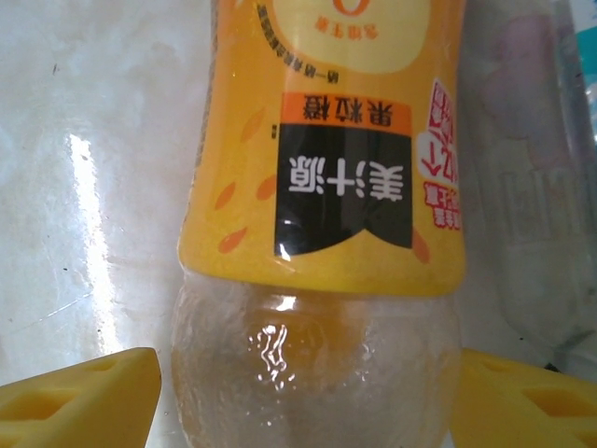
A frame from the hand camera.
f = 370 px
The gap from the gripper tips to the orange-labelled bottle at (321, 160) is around 2.1 in.
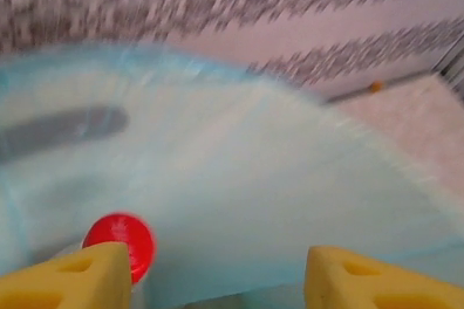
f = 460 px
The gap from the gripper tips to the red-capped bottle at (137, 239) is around 4.3 in.
